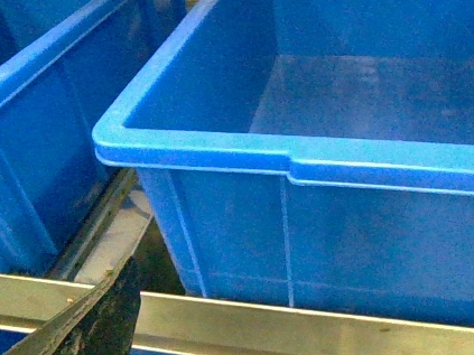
Forward distance along the approach axis, fingertips to the empty box at [374, 169]? Give it in m.
0.110m.
L/R offset to the empty box at [374, 169] from the tips? Give it in m.
Right: 0.034m.
